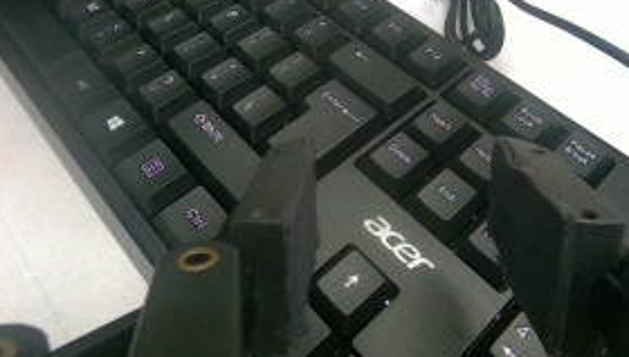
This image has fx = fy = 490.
| nearer the camera, the spot at pixel (540,63) or the spot at pixel (423,178) | spot at pixel (423,178) |
| the spot at pixel (122,126) observed depth (cm) | 16.2 |
| 3D distance between the spot at pixel (41,218) and the spot at pixel (340,57) (cm) | 11.3 |
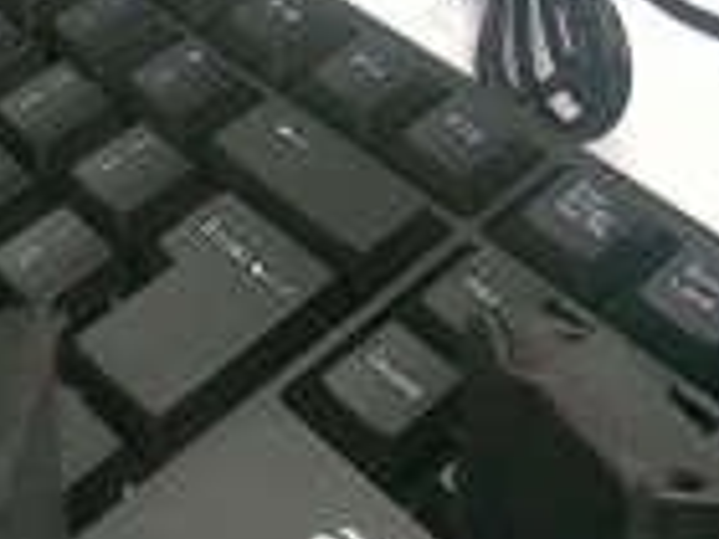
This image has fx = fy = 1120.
| the spot at pixel (398,171) observed depth (cm) | 17.3 |
| 3D distance between the spot at pixel (300,23) and the spot at pixel (500,202) (cm) | 4.5 |
